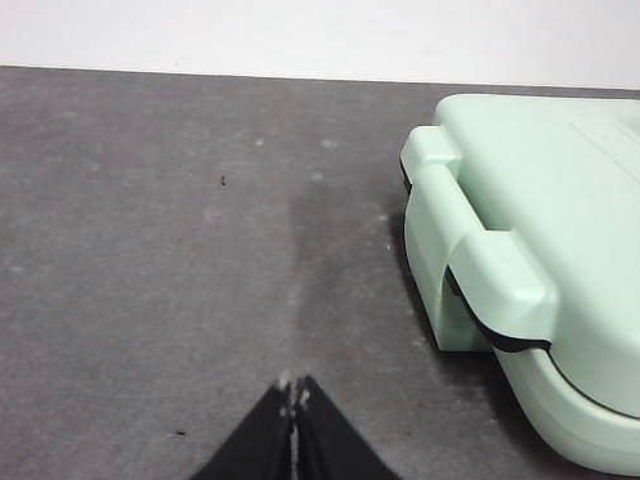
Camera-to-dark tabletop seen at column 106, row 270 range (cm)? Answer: 34.1 cm
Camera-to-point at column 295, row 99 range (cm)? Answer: 62.5 cm
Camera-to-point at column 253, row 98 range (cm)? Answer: 62.1 cm
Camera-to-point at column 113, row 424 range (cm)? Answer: 24.7 cm
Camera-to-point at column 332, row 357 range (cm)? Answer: 29.4 cm
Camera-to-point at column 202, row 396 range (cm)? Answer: 26.5 cm
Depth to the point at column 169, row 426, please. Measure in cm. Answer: 24.9 cm
